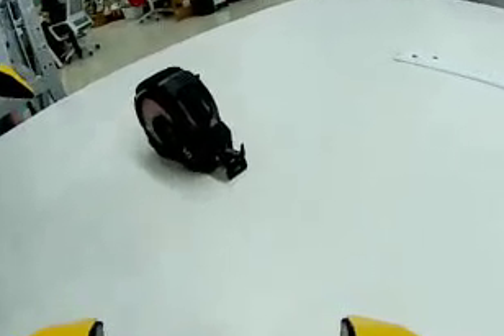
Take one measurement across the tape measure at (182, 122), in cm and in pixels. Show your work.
Real size ≈ 10.5 cm
Endpoints: (153, 74), (212, 172)
Size in pixels = sqrt((212 - 153)^2 + (172 - 74)^2) = 114 px
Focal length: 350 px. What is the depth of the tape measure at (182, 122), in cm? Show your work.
Depth = focal length * real size / size in pixels = 350 * 10.5 / 114 = 32.2 cm
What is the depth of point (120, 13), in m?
5.253
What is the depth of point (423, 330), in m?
0.154
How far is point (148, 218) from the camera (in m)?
0.281
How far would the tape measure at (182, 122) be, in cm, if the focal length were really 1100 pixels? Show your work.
Depth = focal length * real size / size in pixels = 1100 * 10.5 / 114 = 101.3 cm
